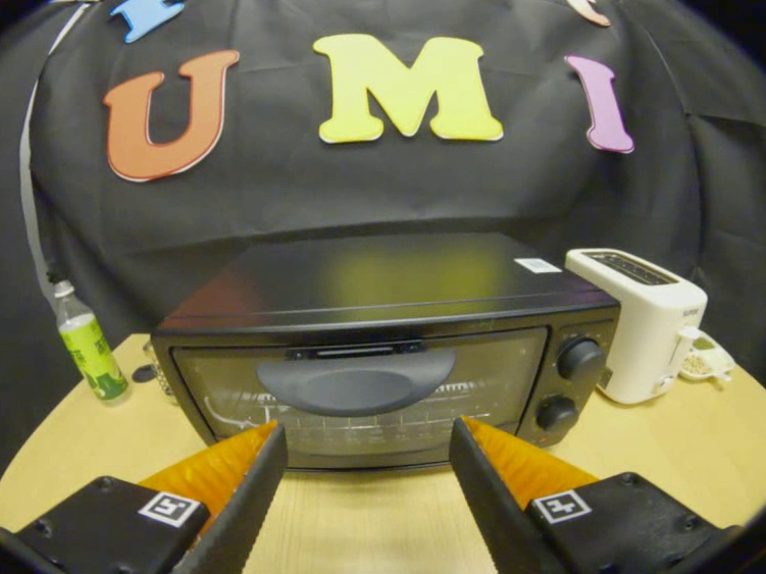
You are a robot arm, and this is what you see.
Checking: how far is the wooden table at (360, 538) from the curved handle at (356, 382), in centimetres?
17.6 cm
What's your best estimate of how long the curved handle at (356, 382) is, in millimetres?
96 mm
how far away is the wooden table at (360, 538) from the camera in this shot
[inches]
8.3 in
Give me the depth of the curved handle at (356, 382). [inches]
6.8 in
